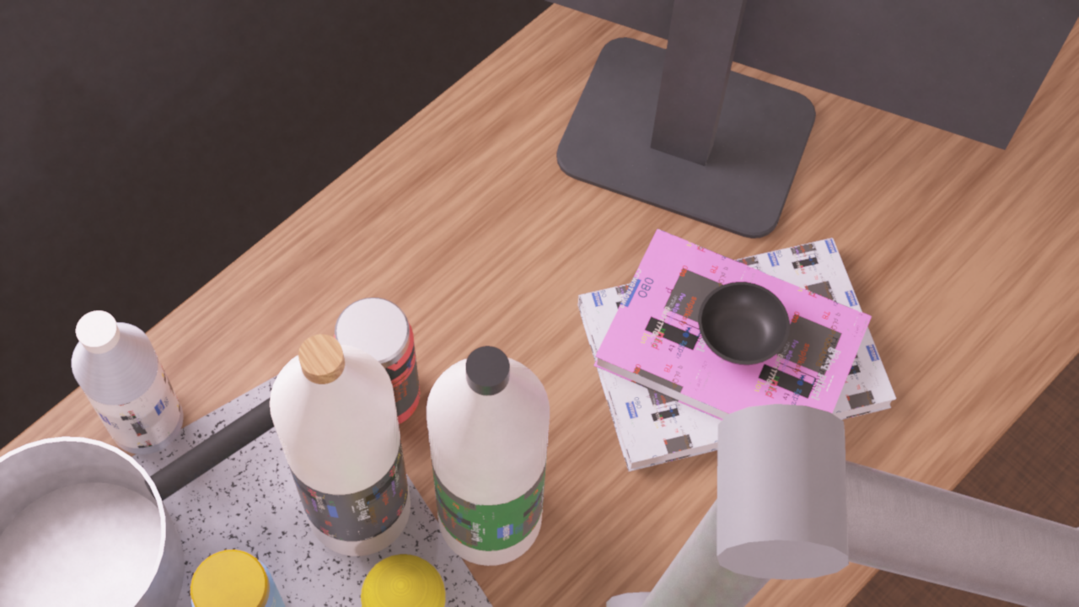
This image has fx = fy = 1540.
The distance from the book @ (683,361) to the bottle @ (489,455) is 0.3 meters.
Between the bottle @ (489,455) and the book @ (683,361), the one more in the foreground is the bottle.
The distance from the camera to the spot at pixel (580,427) is 1.3 meters.
